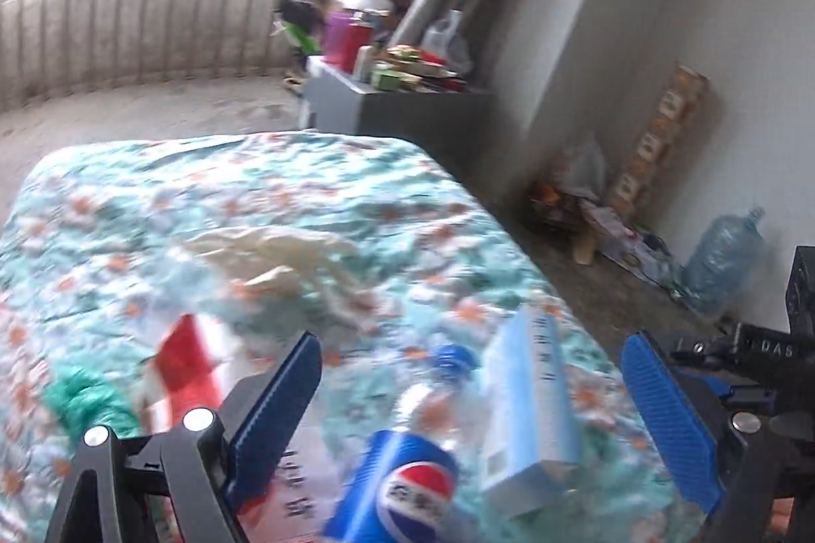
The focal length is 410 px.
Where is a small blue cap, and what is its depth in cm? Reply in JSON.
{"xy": [453, 359], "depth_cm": 31.0}
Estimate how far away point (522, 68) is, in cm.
150.2
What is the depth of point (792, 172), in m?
1.303
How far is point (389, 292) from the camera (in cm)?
39.0
